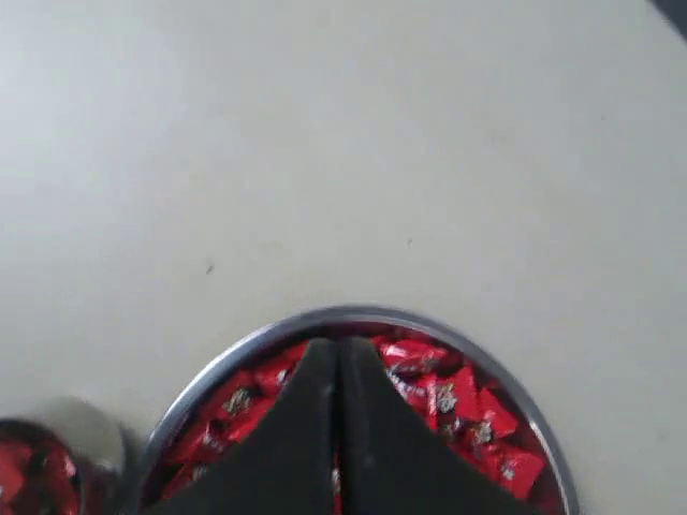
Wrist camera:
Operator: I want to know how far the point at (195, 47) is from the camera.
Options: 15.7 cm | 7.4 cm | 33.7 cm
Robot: 33.7 cm
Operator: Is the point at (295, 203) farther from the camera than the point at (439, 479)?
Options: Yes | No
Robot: Yes
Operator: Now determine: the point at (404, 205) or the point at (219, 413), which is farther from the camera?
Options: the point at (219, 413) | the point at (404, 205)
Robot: the point at (404, 205)
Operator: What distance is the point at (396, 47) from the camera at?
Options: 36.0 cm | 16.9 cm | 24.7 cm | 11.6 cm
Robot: 36.0 cm
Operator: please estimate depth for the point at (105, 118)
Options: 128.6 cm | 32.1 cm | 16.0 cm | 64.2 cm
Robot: 32.1 cm
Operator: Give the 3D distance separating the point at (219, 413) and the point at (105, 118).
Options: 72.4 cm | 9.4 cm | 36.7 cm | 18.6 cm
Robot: 18.6 cm
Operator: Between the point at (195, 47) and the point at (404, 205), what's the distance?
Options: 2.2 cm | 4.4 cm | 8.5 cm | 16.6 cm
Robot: 16.6 cm
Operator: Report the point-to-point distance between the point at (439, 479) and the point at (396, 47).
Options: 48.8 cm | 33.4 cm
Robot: 33.4 cm
